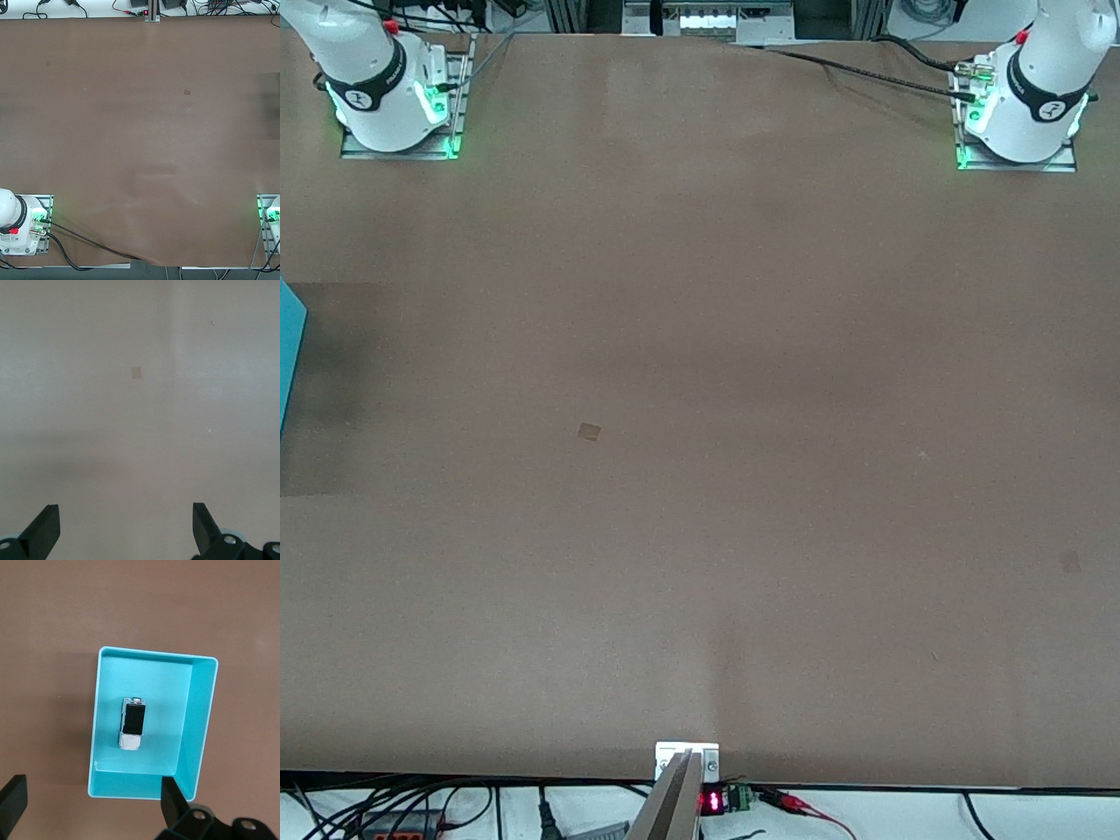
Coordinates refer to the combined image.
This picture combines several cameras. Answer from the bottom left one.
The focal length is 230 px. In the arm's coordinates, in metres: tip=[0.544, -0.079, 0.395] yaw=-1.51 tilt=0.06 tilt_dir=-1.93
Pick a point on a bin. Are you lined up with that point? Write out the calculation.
Bin: at (198, 722)
Going straight down, the gripper lands at: (96, 708)
Gap right in the image ≈ 0.227 m
Gap up in the image ≈ -0.043 m
Image right, in the arm's axes = (cos(yaw), sin(yaw)) = (cos(-1.51), sin(-1.51)) = (0.061, -0.998)
Image up, in the arm's axes = (-sin(yaw), cos(yaw)) = (0.998, 0.061)
Move = gap right × image right + gap up × image up = 0.227 × (0.061, -0.998) + (-0.043) × (0.998, 0.061) = (-0.029, -0.229) m
Goal = tip + move = (0.544, -0.079) + (-0.029, -0.229) = (0.515, -0.308) m
Length of the move = √((-0.029)² + (-0.229)²) = 0.231 m
Lined up (within 0.02 m)? 0.231 ≥ 0.02, so no
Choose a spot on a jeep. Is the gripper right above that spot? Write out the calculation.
Jeep: at (132, 723)
Going straight down, the gripper lands at: (96, 708)
Gap right in the image ≈ 0.081 m
Gap up in the image ≈ -0.045 m
Image right, in the arm's axes = (cos(yaw), sin(yaw)) = (cos(-1.51), sin(-1.51)) = (0.061, -0.998)
Image up, in the arm's axes = (-sin(yaw), cos(yaw)) = (0.998, 0.061)
Move = gap right × image right + gap up × image up = 0.081 × (0.061, -0.998) + (-0.045) × (0.998, 0.061) = (-0.040, -0.084) m
Goal = tip + move = (0.544, -0.079) + (-0.040, -0.084) = (0.504, -0.163) m
Length of the move = √((-0.040)² + (-0.084)²) = 0.093 m
Lined up (within 0.02 m)? 0.093 ≥ 0.02, so no
